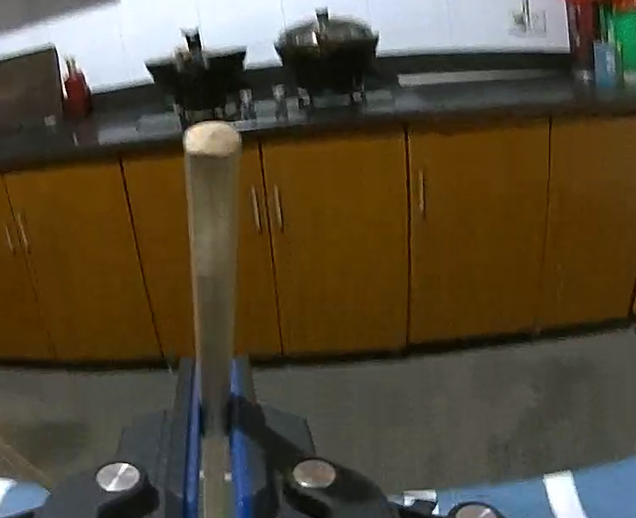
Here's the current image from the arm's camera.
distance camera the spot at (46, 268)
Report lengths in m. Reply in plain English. 1.45 m from the camera.
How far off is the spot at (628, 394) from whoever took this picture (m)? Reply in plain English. The depth is 1.33 m.
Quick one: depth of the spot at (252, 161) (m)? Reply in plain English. About 1.34 m from the camera.
